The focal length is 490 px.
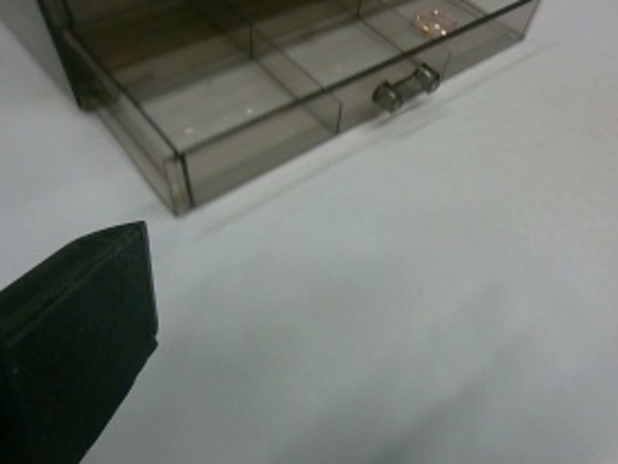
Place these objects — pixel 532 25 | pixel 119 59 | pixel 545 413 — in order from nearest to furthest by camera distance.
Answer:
pixel 545 413
pixel 119 59
pixel 532 25

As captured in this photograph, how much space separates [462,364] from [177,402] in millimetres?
91

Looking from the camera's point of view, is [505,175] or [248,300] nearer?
[248,300]

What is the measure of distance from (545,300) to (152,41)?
8.55 inches

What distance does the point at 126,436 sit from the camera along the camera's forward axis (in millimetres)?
142

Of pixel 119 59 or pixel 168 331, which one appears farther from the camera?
pixel 119 59

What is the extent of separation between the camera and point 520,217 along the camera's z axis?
19.7cm

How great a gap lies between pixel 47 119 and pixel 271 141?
0.101 meters

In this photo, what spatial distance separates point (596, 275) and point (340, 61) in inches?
6.26

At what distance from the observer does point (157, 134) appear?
0.566 feet

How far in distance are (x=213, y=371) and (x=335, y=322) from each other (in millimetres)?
42

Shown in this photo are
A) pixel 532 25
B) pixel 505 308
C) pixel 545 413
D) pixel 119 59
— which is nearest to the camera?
pixel 545 413

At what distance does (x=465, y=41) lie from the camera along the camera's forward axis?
0.233 m

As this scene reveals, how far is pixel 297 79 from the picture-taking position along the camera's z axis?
23.9 centimetres

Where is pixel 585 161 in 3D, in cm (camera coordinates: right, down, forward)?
(13.1, -3.3, 21.9)

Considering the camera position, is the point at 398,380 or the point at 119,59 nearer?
the point at 398,380

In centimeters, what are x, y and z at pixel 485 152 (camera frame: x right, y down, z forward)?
(8.2, -3.7, 21.8)

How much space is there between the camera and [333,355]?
15.8 centimetres

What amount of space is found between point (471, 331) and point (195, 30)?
0.664ft

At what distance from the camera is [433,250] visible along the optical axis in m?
0.184

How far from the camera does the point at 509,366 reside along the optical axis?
15.8cm

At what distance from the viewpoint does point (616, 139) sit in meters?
0.229

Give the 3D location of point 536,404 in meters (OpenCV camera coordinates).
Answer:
(0.073, 0.056, 0.151)
